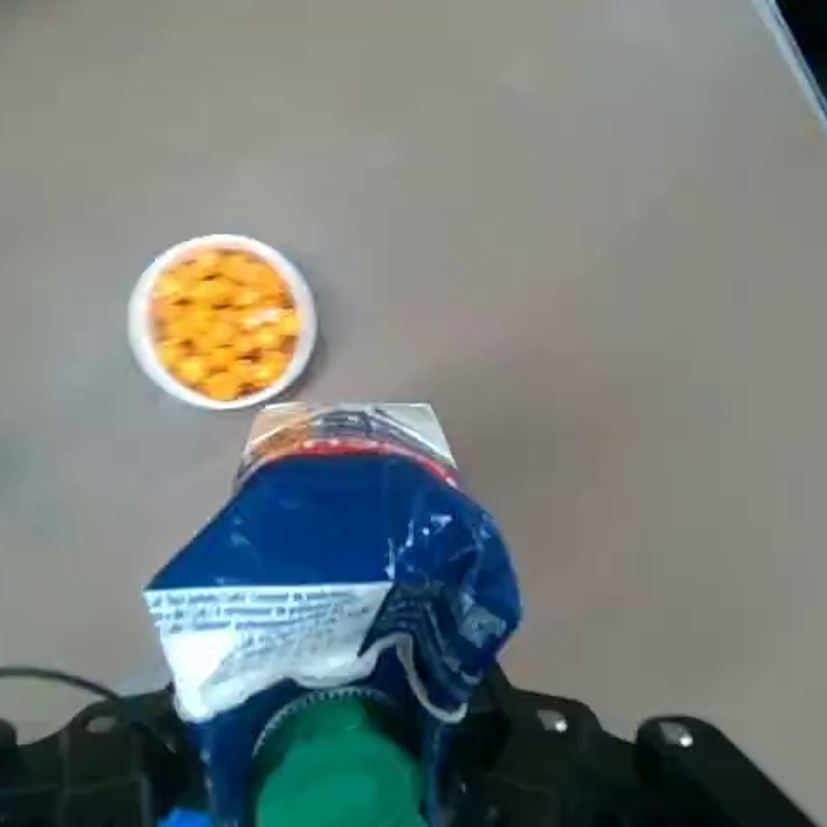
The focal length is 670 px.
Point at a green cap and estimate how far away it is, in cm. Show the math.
Location: (341, 774)
Edge pixels: (271, 762), (414, 762)
Size in the image = 414 - 271 = 143 px
True size ≈ 2.1 cm
Depth = focal length * true size / size in the image = 670 * 2.1 / 143 = 9.8 cm
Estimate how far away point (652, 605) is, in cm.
56.2
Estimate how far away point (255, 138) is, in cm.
50.3
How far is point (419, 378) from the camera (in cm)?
52.9
